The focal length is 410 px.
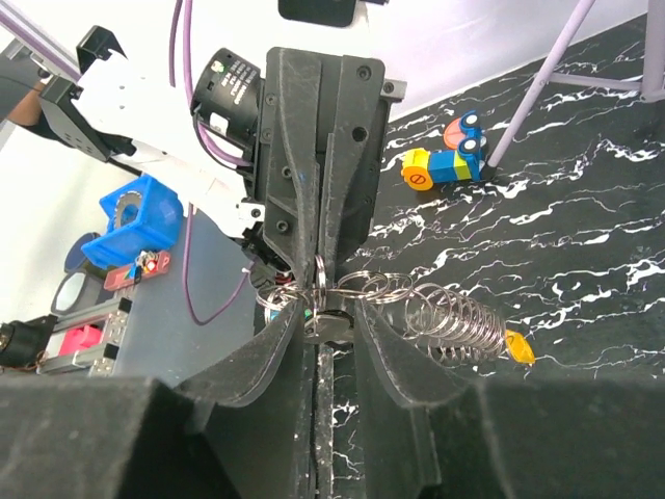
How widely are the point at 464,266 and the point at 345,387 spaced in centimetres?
23.1

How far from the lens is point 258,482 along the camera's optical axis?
64 mm

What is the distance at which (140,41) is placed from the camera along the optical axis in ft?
2.40

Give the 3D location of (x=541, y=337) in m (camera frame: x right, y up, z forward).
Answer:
(0.238, -0.095, 0.461)

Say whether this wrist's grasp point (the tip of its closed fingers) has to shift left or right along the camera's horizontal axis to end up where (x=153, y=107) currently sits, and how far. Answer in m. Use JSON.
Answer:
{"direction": "left", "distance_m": 0.163}

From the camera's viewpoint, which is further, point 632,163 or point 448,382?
point 632,163

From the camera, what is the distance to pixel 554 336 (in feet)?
1.49

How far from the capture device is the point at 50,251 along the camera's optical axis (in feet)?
7.47

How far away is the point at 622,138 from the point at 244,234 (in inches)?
20.52

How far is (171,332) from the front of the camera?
0.81 metres

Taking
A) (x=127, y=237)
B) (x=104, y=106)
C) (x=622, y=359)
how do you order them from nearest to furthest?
(x=104, y=106), (x=622, y=359), (x=127, y=237)

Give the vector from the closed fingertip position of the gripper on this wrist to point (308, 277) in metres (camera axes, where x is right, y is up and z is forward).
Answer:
(-0.008, 0.011, 0.007)

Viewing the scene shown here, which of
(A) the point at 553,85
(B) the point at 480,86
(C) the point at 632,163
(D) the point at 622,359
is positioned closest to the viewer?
(D) the point at 622,359

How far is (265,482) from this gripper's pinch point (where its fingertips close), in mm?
84

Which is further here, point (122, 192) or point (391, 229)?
point (122, 192)

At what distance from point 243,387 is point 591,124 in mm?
640

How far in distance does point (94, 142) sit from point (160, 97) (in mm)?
109

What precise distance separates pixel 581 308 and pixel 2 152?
8.821ft

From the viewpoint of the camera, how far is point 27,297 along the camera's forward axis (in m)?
2.15

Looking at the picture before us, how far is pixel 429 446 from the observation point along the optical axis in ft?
0.15

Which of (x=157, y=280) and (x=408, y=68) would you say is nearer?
(x=408, y=68)

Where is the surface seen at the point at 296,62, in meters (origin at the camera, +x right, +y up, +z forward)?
(-0.018, 0.094, 0.199)

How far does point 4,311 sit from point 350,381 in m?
2.26

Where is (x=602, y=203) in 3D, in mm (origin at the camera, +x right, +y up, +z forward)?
(331, 62, 496)

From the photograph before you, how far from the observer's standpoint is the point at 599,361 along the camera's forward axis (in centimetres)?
42.2

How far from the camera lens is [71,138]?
433 millimetres

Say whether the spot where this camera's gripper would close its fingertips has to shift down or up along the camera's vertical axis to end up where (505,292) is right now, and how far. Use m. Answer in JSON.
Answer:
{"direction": "down", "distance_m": 0.029}
